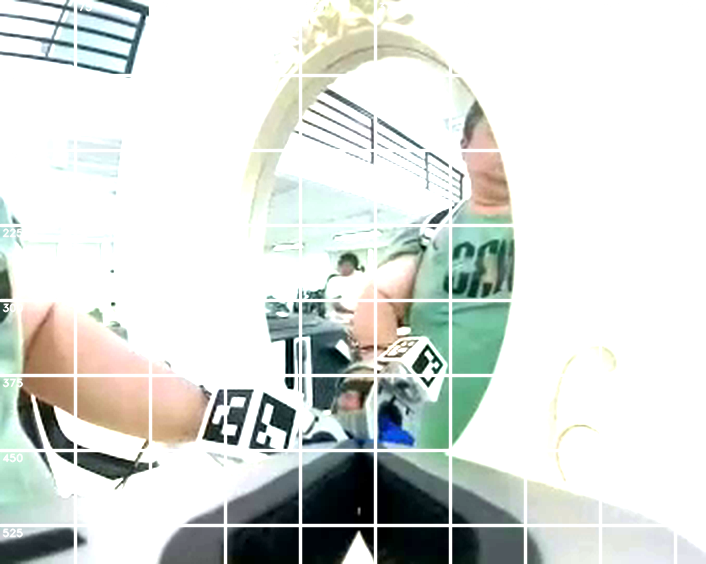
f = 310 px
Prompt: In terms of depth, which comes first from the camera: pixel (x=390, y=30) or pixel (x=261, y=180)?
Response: pixel (x=390, y=30)

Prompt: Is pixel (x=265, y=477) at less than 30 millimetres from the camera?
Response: no

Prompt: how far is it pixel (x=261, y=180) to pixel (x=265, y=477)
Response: around 508 millimetres

